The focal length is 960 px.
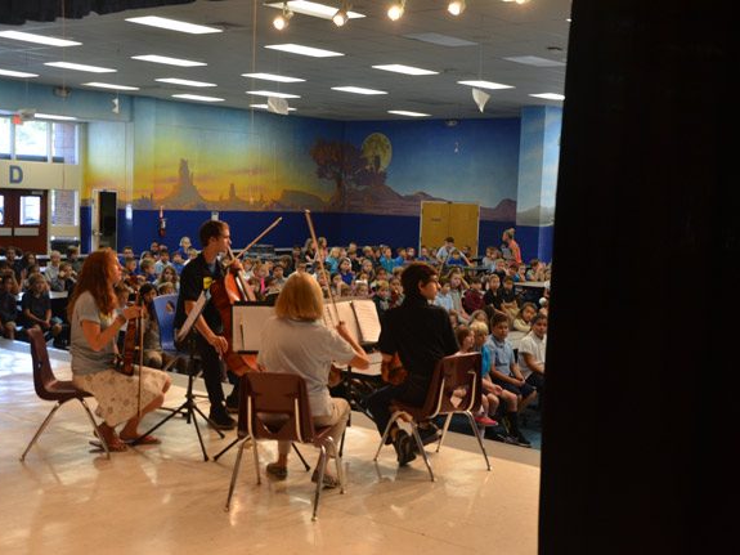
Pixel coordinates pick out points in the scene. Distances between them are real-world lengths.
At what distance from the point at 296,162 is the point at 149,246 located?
5318mm

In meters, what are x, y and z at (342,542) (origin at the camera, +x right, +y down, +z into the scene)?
(-0.12, 1.22, 4.42)

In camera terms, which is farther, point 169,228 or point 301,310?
point 169,228

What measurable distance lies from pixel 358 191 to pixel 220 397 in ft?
66.5

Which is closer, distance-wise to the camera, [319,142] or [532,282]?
[532,282]

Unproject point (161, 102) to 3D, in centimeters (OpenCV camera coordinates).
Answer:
(-477, -401, 2199)

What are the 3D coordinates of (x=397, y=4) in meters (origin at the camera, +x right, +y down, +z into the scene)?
(0.25, -2.55, 8.99)

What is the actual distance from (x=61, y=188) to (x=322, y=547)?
18.5 metres

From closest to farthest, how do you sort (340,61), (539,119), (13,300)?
(13,300) < (340,61) < (539,119)

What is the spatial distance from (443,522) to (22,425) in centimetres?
314

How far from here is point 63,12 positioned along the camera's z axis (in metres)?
8.02

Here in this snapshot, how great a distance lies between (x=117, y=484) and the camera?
17.0ft

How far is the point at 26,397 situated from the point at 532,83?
38.1ft

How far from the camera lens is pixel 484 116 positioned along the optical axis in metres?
23.2

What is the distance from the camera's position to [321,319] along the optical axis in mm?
4946

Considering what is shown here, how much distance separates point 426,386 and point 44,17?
5100 mm

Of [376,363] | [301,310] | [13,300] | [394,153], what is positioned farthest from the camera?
[394,153]

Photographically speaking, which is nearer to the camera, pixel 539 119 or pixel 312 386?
pixel 312 386

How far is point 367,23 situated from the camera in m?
11.5

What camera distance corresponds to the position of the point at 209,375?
20.5 feet

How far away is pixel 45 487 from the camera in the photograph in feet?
16.8

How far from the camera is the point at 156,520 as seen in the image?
4.63 metres

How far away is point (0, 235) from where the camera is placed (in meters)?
20.8
